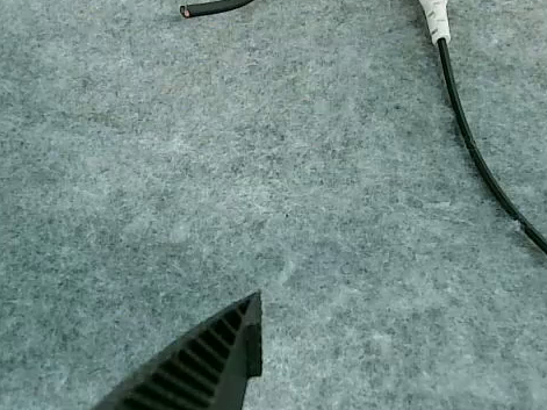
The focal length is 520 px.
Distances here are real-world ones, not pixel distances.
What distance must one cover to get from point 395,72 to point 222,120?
7.3 cm

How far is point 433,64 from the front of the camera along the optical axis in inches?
8.53

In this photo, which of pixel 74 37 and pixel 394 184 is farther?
pixel 74 37

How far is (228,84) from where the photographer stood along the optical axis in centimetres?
21.3

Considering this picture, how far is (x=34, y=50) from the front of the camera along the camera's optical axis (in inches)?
8.63

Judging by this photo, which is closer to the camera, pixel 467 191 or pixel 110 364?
pixel 110 364

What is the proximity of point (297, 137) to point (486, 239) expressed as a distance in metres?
0.080

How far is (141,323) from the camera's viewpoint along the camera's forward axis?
0.583 feet

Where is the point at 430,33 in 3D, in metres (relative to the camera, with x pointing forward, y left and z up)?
(0.222, -0.066, 0.072)

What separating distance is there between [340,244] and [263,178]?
3.9cm

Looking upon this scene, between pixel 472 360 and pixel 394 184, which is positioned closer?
pixel 472 360

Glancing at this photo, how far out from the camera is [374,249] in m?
0.187

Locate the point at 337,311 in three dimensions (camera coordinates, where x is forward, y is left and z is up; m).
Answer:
(0.179, -0.022, -0.037)

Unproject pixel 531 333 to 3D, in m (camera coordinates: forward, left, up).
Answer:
(0.176, -0.089, -0.044)

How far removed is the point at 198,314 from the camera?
7.02 inches

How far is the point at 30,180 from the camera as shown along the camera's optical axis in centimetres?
19.8

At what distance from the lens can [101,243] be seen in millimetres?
189

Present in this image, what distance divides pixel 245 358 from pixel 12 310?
0.339ft

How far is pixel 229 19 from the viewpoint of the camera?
225 millimetres

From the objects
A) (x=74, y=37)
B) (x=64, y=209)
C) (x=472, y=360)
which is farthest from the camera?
(x=74, y=37)

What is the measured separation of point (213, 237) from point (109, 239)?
0.037m

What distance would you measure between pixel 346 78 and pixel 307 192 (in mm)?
52

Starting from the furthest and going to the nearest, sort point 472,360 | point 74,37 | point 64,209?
point 74,37 > point 64,209 > point 472,360
